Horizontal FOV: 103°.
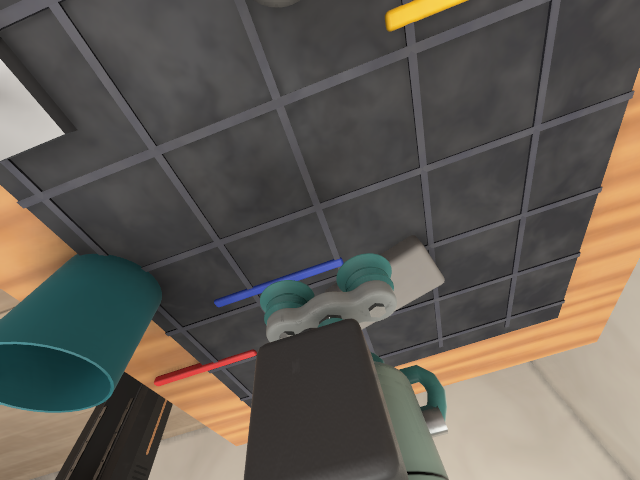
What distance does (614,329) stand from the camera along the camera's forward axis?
103.0cm

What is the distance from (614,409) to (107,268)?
76.43 inches

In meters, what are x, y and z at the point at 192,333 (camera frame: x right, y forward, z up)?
(-0.154, 0.308, -0.113)

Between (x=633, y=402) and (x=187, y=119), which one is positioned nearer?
(x=187, y=119)

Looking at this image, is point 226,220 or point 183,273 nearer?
point 226,220

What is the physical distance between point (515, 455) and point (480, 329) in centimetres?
166.0

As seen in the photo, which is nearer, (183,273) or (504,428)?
(183,273)

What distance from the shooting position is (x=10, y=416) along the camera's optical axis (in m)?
1.658

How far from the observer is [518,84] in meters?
0.200

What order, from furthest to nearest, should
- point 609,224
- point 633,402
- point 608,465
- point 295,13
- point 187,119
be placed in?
point 608,465 → point 633,402 → point 609,224 → point 187,119 → point 295,13

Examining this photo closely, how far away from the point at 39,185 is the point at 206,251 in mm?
130

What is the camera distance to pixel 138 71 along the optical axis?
16.8 centimetres

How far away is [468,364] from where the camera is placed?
444mm

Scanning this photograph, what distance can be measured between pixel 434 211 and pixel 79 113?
0.973 feet

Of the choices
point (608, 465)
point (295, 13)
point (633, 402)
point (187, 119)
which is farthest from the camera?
point (608, 465)

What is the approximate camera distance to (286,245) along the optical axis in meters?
0.256

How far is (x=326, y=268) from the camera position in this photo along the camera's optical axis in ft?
0.896

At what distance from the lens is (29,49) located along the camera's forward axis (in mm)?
156

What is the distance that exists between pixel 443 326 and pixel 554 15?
13.16 inches

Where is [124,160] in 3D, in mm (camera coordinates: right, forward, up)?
(-148, 194, 60)

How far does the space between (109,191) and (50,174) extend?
3.9 cm

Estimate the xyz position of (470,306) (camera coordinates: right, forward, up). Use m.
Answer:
(0.203, 0.345, -0.090)

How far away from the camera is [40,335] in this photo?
166 mm
